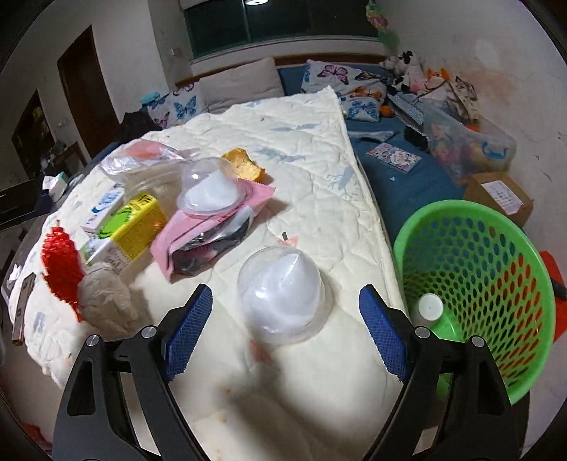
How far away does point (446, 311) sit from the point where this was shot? Roughly 13.2 inches.
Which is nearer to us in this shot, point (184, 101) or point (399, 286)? Point (399, 286) is closer.
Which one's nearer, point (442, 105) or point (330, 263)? I'd say point (330, 263).
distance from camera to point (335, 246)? Somewhere near 6.9 inches.
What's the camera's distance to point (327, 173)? About 9.7 inches.
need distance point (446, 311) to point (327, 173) It's about 14.8 inches.
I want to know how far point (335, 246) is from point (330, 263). About 0.7 inches, straight-line.
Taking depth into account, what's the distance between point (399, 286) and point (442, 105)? Close to 43.7 inches.
